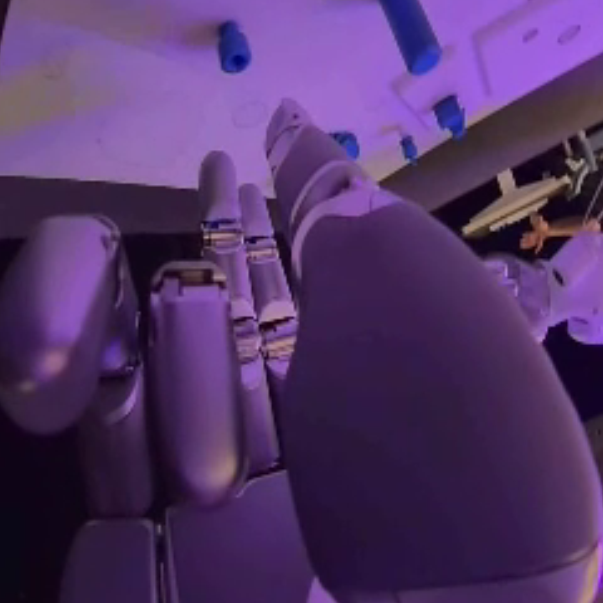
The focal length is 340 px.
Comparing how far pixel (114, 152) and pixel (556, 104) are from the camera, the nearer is pixel (114, 152).
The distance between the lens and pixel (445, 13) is 16 centimetres.
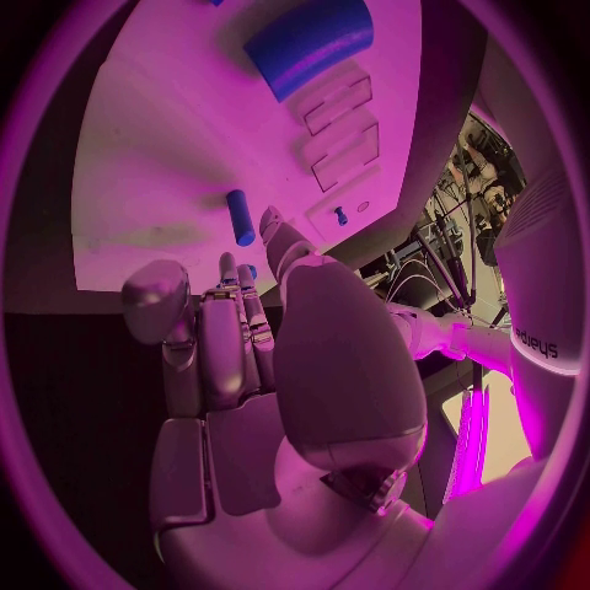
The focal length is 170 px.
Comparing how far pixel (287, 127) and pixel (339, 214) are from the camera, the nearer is pixel (287, 127).
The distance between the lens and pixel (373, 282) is 154 centimetres.
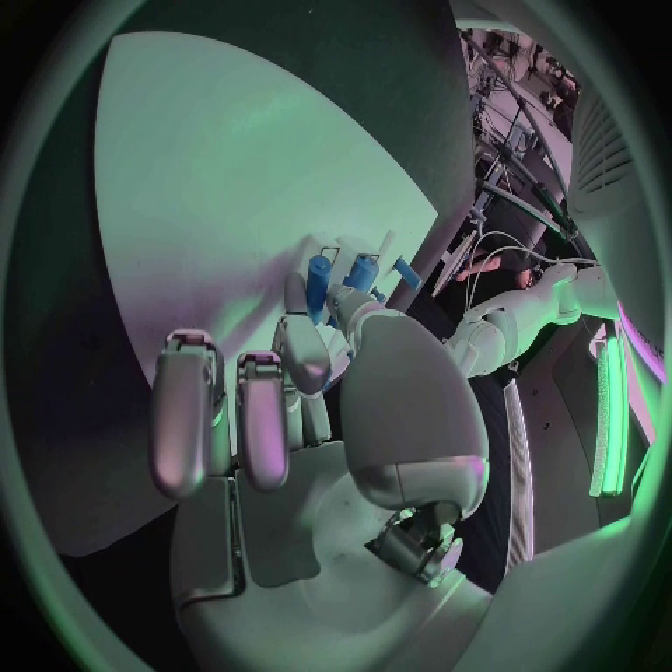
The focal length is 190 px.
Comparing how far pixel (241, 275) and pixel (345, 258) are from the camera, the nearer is pixel (241, 275).
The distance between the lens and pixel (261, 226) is 9 centimetres.
